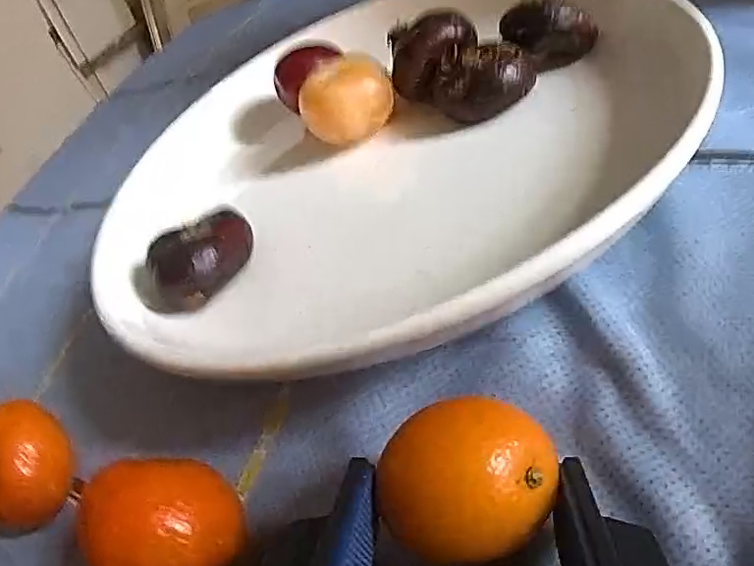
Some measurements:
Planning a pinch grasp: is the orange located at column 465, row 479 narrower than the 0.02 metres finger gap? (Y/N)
N
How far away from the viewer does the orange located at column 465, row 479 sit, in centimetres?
10.7 centimetres or so.
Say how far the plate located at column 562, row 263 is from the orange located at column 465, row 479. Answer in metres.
Around 0.052 metres.
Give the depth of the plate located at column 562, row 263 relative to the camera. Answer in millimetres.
That's 132 millimetres.
